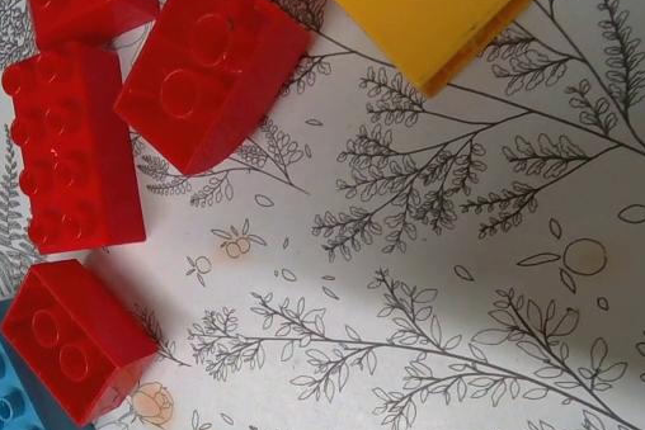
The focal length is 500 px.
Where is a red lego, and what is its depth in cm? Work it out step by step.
Pixel: (221, 52)
Edge pixels: (149, 37), (267, 109)
Size in the image = √((267 − 149)² + (109 − 37)²) = 138 px
Real size ≈ 3.6 cm
Depth = focal length × real size / size in the image = 500 × 3.6 / 138 = 13.0 cm
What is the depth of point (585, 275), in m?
0.117
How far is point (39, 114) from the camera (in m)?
0.156
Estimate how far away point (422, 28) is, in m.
0.110
